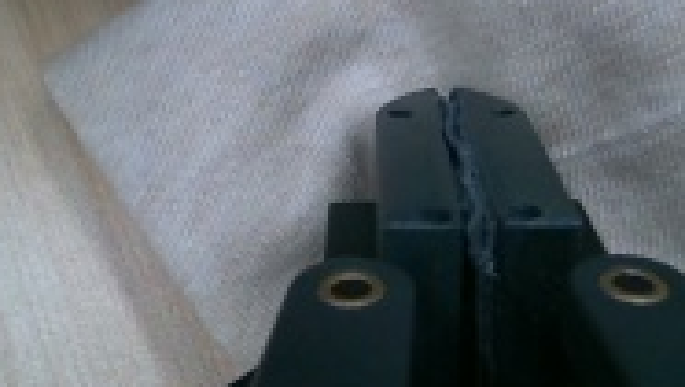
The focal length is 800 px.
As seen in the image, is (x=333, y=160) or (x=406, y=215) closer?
(x=406, y=215)

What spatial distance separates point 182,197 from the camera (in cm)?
9.4

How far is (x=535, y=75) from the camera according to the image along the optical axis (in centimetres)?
9.1

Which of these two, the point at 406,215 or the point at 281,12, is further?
the point at 281,12

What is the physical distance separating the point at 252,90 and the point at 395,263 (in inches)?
1.36

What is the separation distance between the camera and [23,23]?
13.6 centimetres

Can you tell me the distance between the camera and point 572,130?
0.09 metres

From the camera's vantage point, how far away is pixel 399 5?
0.297 ft

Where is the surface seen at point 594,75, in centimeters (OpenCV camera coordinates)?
(2.9, -1.3, 8.9)

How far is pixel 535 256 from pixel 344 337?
18mm

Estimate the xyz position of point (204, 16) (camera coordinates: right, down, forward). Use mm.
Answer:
(-16, -21, 93)

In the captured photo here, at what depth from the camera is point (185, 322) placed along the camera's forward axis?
117 mm

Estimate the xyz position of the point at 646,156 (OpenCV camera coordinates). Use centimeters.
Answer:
(3.5, -0.4, 9.0)

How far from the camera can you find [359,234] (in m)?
0.07

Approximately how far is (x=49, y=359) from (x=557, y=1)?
0.277 ft

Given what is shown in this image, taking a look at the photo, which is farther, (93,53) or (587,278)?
(93,53)

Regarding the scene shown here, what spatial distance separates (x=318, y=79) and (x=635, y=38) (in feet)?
0.12

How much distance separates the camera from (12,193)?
126mm

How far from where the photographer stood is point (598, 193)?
0.09 meters
